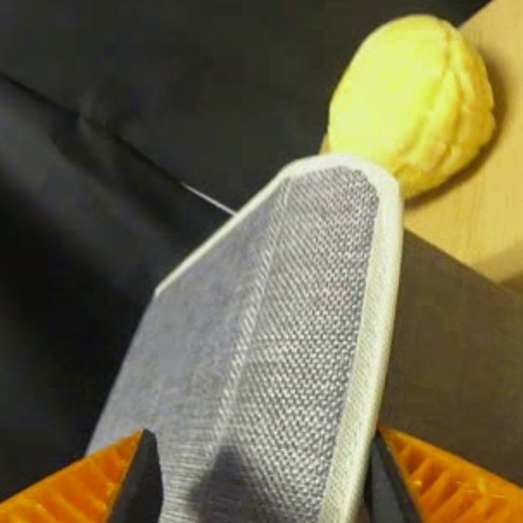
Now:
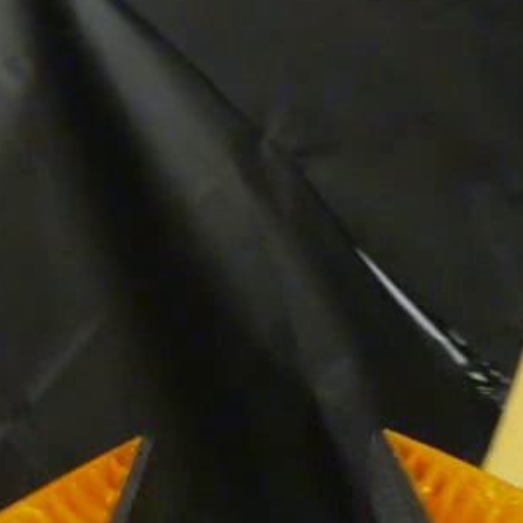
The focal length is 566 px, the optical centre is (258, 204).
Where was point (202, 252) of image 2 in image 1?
[47, 229]
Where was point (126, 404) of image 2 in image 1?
[15, 362]
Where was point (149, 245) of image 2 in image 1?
[1, 234]
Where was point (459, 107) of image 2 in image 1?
[211, 54]
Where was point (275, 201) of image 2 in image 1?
[93, 171]
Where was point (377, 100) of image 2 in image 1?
[148, 66]
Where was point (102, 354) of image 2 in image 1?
out of view
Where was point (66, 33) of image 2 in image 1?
out of view
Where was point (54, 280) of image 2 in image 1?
out of view
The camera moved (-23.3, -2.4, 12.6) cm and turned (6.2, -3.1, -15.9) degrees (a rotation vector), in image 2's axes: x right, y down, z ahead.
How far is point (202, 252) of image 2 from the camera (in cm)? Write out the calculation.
In image 1: (47, 229)
Lens distortion: too large to triangulate
Depth: about 75.7 cm
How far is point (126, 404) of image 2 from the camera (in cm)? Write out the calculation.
In image 1: (15, 362)
Lens distortion: too large to triangulate
Depth: about 61.7 cm
